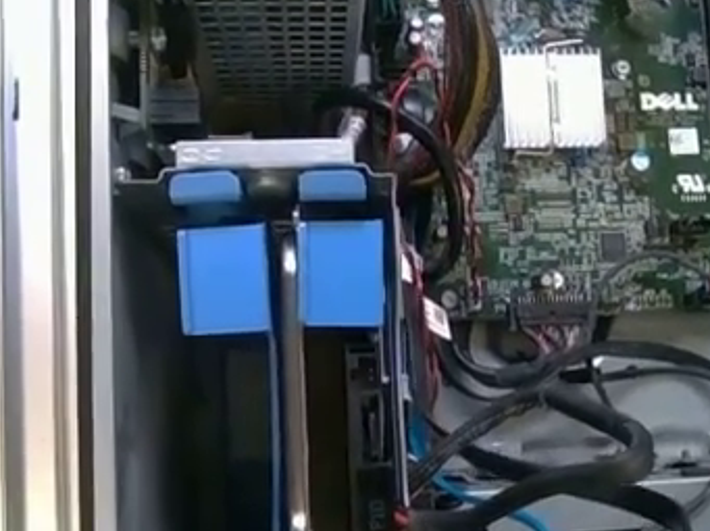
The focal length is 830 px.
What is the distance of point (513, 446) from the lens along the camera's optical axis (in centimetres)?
34.3

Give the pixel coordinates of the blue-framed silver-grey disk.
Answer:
[330, 423]

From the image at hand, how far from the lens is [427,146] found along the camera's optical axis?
10.86 inches

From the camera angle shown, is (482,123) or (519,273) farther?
(519,273)

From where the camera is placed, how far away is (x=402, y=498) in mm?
200

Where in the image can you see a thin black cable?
[584,482]

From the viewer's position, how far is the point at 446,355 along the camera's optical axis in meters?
0.34

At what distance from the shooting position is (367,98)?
0.911 feet

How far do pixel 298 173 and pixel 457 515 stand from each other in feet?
0.30

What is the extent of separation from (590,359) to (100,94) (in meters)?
0.22

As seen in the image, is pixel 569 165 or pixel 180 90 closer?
pixel 180 90

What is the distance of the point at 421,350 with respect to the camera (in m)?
0.28

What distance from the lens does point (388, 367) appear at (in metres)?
0.21

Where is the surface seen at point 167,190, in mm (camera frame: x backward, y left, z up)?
(-210, 47, 19)

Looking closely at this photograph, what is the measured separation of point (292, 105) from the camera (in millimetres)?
323

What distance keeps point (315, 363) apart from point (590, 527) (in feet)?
0.37

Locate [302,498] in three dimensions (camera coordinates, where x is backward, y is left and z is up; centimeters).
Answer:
(-20.3, 1.3, -5.8)

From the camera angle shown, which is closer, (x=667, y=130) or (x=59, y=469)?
(x=59, y=469)

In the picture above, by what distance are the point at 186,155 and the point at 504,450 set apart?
0.657 ft
